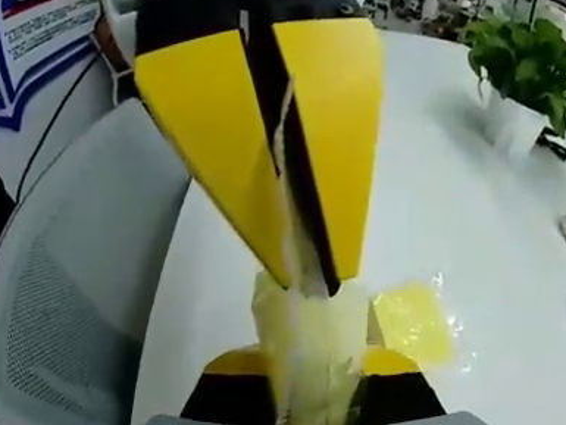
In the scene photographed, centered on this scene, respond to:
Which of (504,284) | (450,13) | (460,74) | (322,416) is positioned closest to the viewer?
(322,416)

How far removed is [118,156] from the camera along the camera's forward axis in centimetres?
37.6

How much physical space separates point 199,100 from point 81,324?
318 millimetres

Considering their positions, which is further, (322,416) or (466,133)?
(466,133)

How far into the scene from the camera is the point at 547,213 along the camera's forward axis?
0.42 metres

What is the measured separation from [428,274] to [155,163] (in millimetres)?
417

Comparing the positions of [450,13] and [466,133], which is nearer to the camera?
[466,133]

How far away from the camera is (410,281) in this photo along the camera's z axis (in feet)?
1.15

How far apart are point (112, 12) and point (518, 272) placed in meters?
0.50

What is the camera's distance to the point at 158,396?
0.26 meters

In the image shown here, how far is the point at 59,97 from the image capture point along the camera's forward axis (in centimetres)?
144.4

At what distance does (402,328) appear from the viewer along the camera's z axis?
0.27m

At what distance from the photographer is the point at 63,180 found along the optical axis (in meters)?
0.30

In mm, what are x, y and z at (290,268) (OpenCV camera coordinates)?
(2, 14, 78)

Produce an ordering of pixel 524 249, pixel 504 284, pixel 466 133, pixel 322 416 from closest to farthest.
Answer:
1. pixel 322 416
2. pixel 504 284
3. pixel 524 249
4. pixel 466 133

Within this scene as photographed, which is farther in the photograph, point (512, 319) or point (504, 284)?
point (504, 284)

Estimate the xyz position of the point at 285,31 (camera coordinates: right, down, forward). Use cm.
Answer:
(0.0, -4.9, 7.3)

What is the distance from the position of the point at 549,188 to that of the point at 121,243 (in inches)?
30.80

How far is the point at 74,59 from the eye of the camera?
1.46 metres

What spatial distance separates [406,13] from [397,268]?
19.123 ft

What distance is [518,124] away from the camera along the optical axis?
19.56 inches

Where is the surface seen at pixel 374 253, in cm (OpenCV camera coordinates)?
(11.7, 5.4, 38.6)

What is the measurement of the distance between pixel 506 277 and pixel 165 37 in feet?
1.50
